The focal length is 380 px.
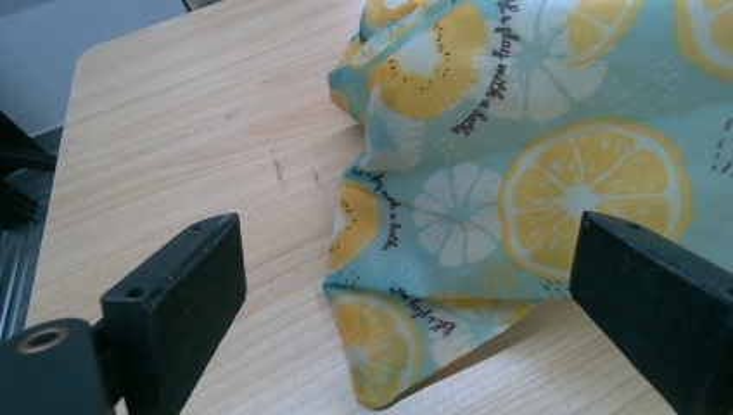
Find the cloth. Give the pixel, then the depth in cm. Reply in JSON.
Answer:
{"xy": [484, 173], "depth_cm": 13.1}

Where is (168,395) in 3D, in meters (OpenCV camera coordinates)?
(-0.033, 0.032, 0.062)

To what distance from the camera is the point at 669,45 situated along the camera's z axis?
101mm

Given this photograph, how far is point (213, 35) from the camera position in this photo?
0.352 metres

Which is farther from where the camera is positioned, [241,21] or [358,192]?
[241,21]

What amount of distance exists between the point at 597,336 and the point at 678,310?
94mm

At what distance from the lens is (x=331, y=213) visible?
202 mm

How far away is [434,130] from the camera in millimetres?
129

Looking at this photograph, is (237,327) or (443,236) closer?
(443,236)

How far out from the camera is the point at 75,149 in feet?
0.908

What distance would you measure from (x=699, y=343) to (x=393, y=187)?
103mm

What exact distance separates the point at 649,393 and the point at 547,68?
0.388 ft

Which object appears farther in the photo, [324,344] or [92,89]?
[92,89]

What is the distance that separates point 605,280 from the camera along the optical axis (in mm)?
81

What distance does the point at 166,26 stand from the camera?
0.382m

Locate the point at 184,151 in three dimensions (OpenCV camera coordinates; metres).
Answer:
(-0.124, -0.038, 0.255)

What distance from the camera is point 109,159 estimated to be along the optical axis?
26.2 centimetres

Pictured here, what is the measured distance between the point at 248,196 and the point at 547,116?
16.4cm
